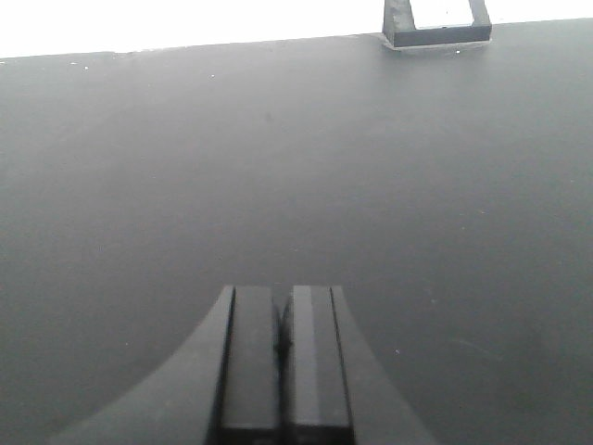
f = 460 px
What's the camera's distance to the socket at (437, 19)? [inches]
Answer:
29.8
From the camera, how far is the surface at (384, 33)? [inches]
Answer:
31.9
what is distance of the surface at (477, 396) to the camera
[inches]
Answer:
9.6
Is the surface at (221, 355) more in the foreground than the surface at (14, 350)? Write 1 for yes and 0 for no.
Answer:
1
At what distance from the camera does the surface at (447, 165) appear? [inches]
Answer:
16.7
the surface at (510, 424) vs the surface at (392, 112), which is further away
Answer:
surface at (392, 112)
Kindly provide the distance between the surface at (384, 33) and the surface at (221, 355). [inches]
Answer:
32.1
